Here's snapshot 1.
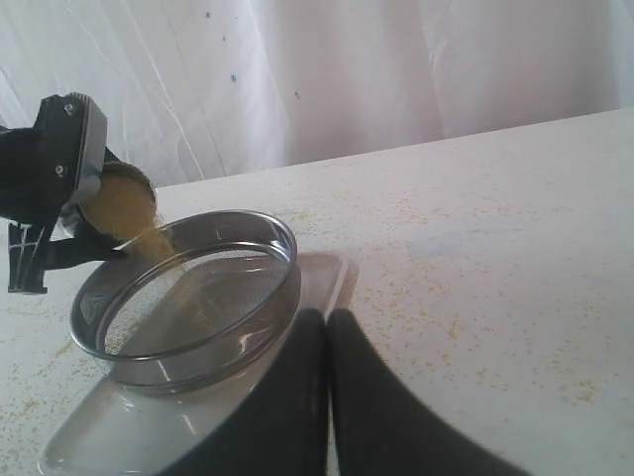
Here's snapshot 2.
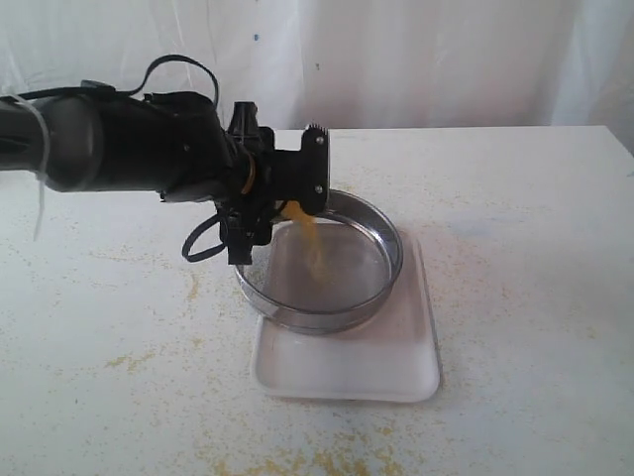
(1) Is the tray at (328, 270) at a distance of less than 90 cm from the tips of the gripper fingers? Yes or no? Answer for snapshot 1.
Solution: Yes
